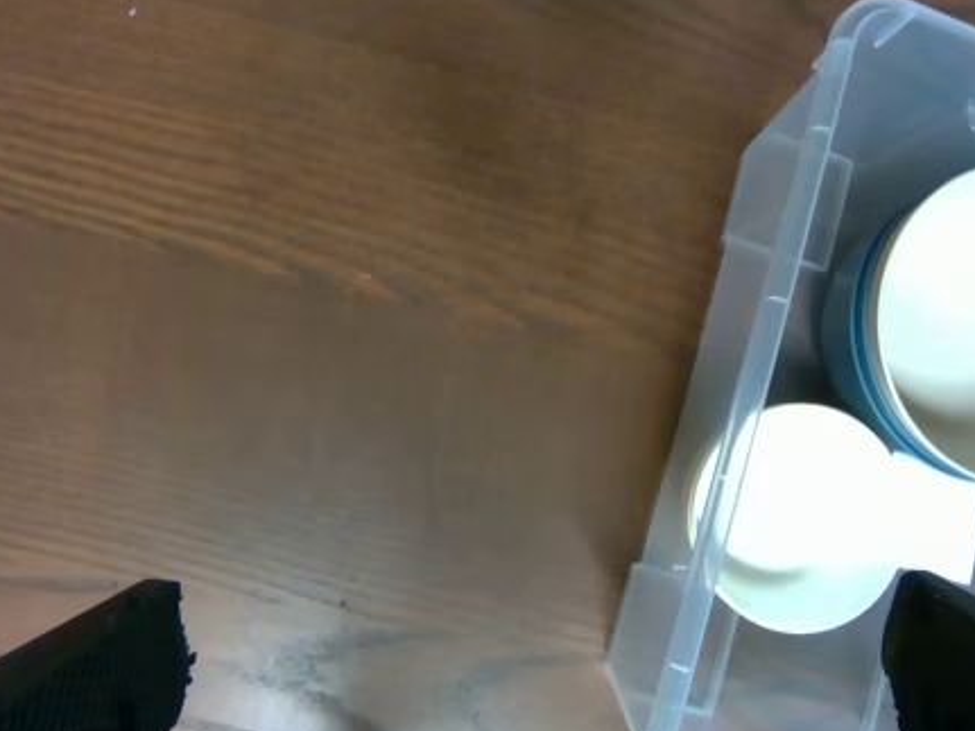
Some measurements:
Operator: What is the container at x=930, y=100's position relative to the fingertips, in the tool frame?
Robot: 21.9 cm to the right, 2.3 cm up and 33.6 cm forward
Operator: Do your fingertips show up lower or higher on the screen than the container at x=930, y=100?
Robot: lower
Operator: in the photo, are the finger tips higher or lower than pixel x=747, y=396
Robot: lower
